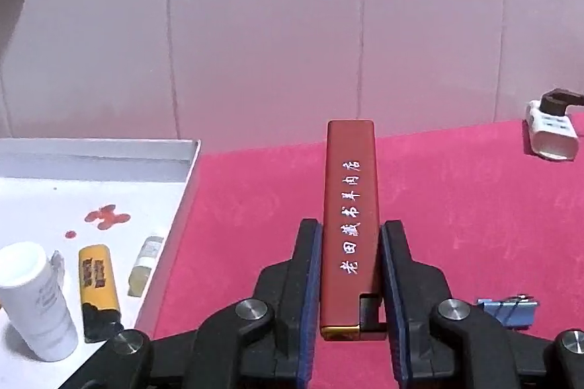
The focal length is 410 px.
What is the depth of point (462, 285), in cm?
23.3
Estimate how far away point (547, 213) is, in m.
0.31
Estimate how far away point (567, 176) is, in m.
0.37
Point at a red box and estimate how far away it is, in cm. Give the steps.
Location: (349, 220)
Endpoints: (323, 230), (379, 230)
Size in the image = 379 - 323 = 56 px
Physical size ~ 1.6 cm
Distance from the camera = focal length * physical size / size in the image = 410 * 1.6 / 56 = 11.7 cm
